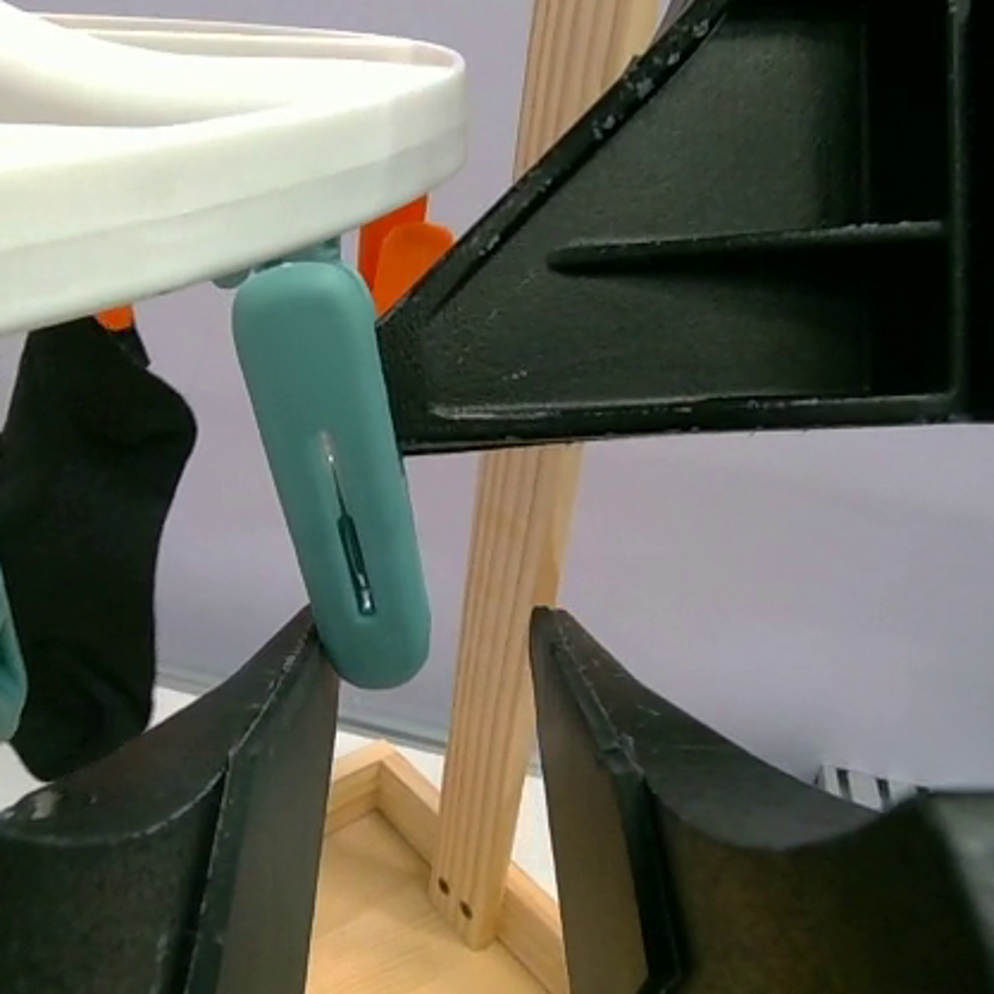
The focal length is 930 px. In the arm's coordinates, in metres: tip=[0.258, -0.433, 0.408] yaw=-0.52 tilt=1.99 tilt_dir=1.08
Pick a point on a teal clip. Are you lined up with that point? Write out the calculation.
Teal clip: at (303, 311)
Where the gripper would land, going straight down: (442, 636)
Error right in the image ≈ -0.020 m
Error up in the image ≈ -0.026 m (measured parallel to the ground, though from here the point appears above the landing spot)
Image right, in the arm's axes = (cos(yaw), sin(yaw)) = (cos(-0.52), sin(-0.52)) = (0.868, -0.497)
Image up, in the arm's axes = (-sin(yaw), cos(yaw)) = (0.497, 0.868)
Move = error right × image right + error up × image up = -0.020 × (0.868, -0.497) + (-0.026) × (0.497, 0.868) = (-0.030, -0.013) m
New position = tip + move = (0.258, -0.433) + (-0.030, -0.013) = (0.228, -0.446) m
Length of the move = √((-0.030)² + (-0.013)²) = 0.033 m
Lined up (within 0.02 m)? 0.033 ≥ 0.02, so no
